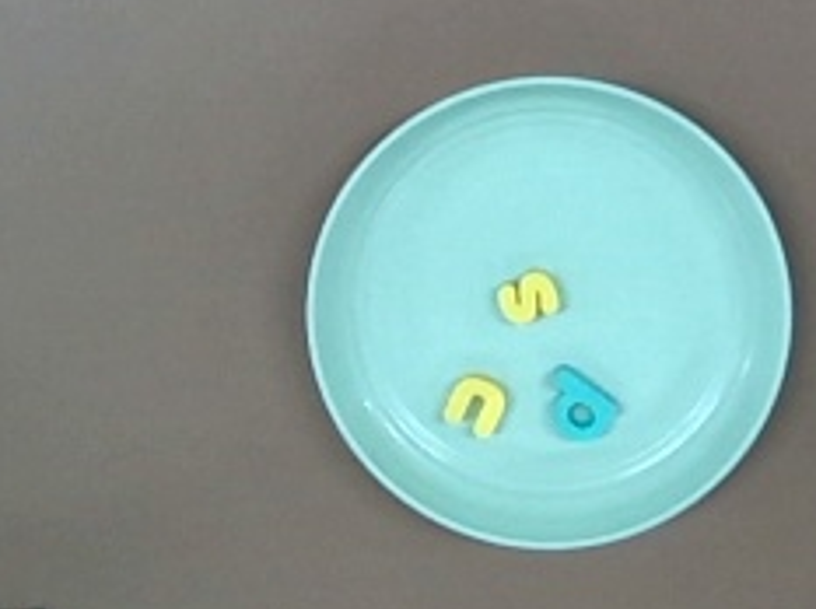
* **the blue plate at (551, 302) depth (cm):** 56.9
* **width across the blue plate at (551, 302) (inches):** 7.8
